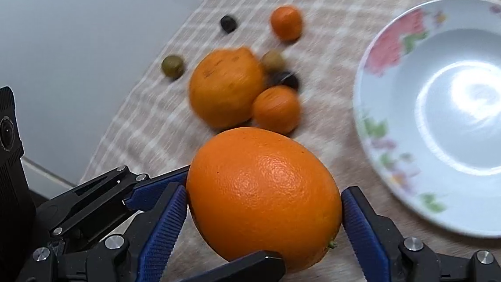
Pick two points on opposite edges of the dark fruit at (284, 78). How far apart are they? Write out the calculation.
Real size ≈ 2.5 cm
Edges: (271, 75), (299, 82)
Size in the image = sqrt((299 - 271)^2 + (82 - 75)^2) = 29 px
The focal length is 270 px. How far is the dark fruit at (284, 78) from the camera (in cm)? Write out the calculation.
Distance = focal length * real size / size in the image = 270 * 2.5 / 29 = 23.3 cm
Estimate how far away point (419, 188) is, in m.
0.12
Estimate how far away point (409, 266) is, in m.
0.06
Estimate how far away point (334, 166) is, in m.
0.18
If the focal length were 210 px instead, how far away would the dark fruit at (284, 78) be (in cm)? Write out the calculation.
Distance = focal length * real size / size in the image = 210 * 2.5 / 29 = 18.1 cm
